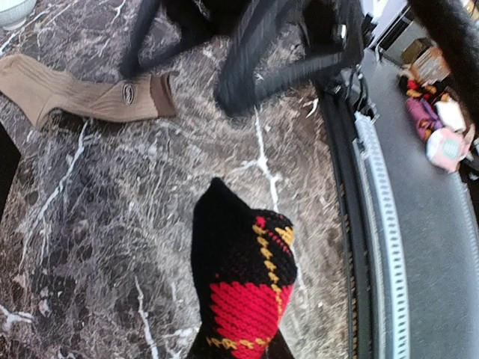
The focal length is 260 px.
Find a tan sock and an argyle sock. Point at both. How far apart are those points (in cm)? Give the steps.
Tan sock: at (40, 89), depth: about 25.3 cm
Argyle sock: at (243, 265), depth: about 6.7 cm
Offset in the image plane: about 28.9 cm
Depth offset = 25.3 - 6.7 = 18.6 cm
Total distance = sqrt(offset in the image plane^2 + depth offset^2) = sqrt(28.9^2 + 18.6^2) = 34.4 cm
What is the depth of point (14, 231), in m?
0.189
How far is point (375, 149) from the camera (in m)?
0.405
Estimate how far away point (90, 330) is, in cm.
18.0
